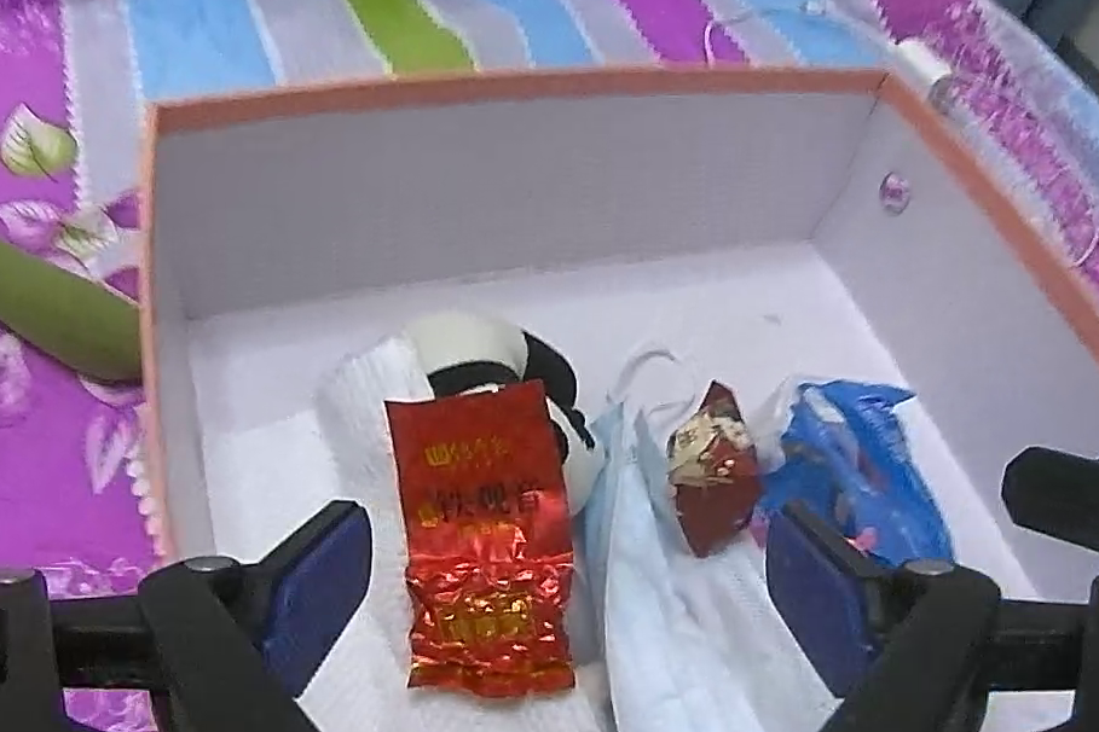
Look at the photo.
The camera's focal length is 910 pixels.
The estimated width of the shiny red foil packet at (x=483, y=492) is 5 cm.
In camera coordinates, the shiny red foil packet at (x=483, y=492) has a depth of 29 cm.
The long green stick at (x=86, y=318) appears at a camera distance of 34 cm.
